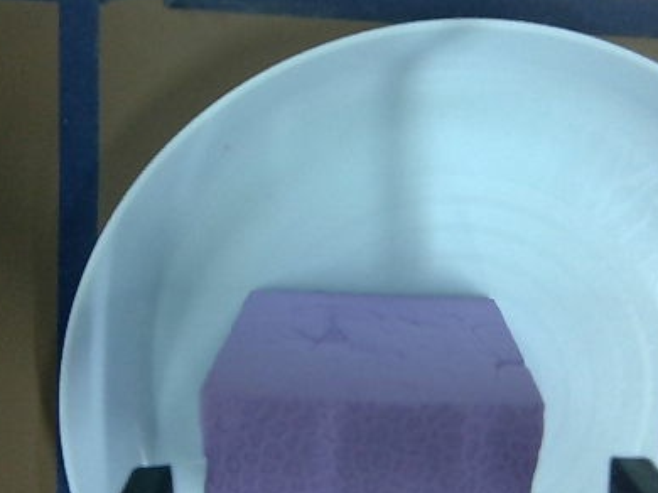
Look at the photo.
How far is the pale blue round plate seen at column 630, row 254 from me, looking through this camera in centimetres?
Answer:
Approximately 19.3 centimeters.
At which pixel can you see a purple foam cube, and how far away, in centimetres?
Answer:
column 368, row 448, 14.7 centimeters
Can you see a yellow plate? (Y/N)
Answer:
N.
